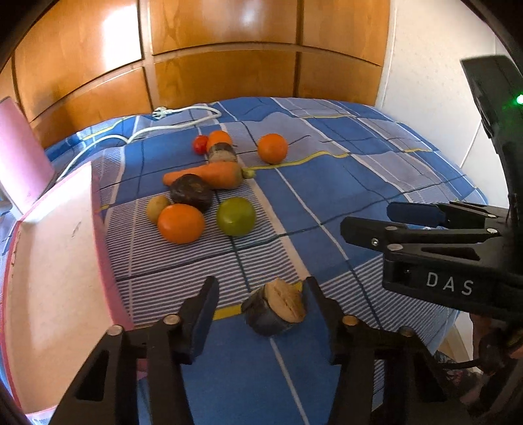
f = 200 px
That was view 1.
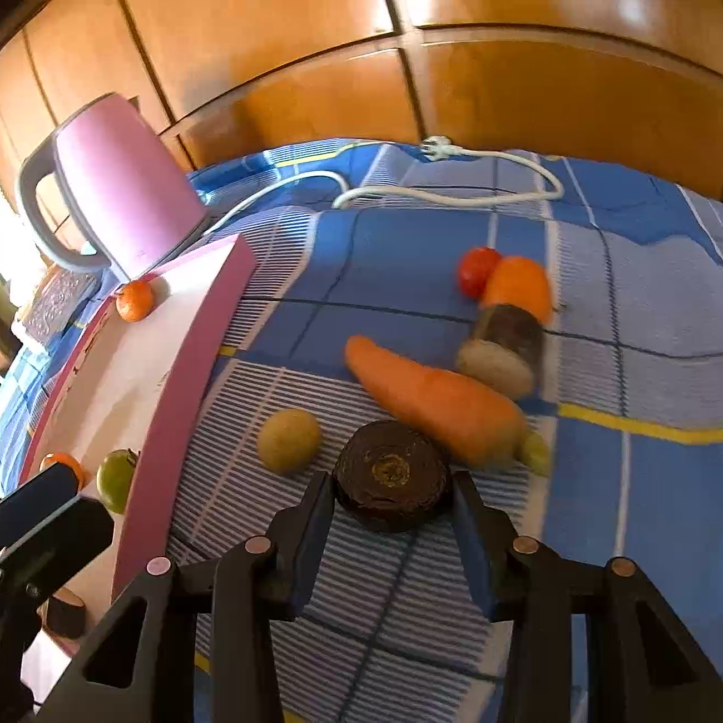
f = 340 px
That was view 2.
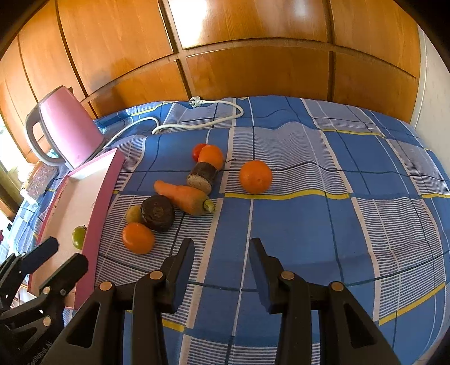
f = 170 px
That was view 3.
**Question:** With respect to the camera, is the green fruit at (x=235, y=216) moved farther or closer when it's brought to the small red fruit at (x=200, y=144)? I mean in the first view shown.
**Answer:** Farther.

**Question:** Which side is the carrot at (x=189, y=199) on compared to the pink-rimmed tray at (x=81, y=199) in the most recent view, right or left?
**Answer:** Right.

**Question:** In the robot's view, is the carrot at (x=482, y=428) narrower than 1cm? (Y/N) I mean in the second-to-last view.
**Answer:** N.

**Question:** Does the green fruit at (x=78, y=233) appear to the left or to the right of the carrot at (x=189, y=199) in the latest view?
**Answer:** Left.

